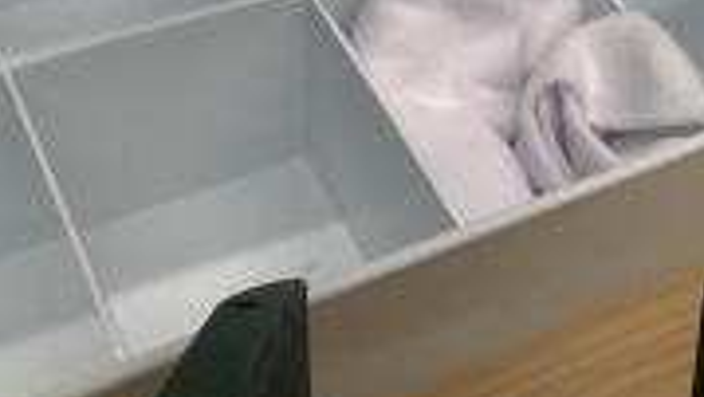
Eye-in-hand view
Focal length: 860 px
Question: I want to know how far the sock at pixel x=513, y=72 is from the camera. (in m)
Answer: The sock at pixel x=513, y=72 sits about 0.290 m away.

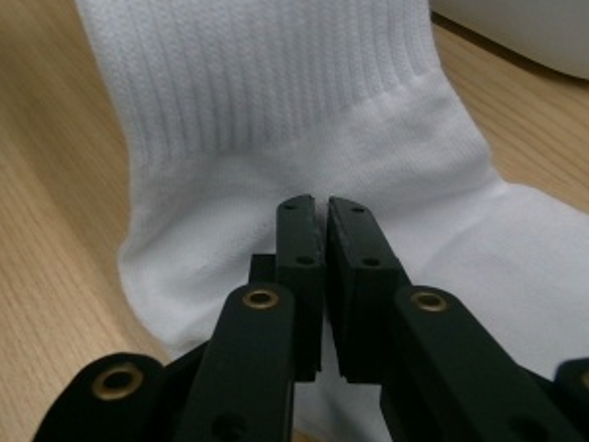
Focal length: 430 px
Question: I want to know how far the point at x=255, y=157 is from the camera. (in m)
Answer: The point at x=255, y=157 sits about 0.101 m away.

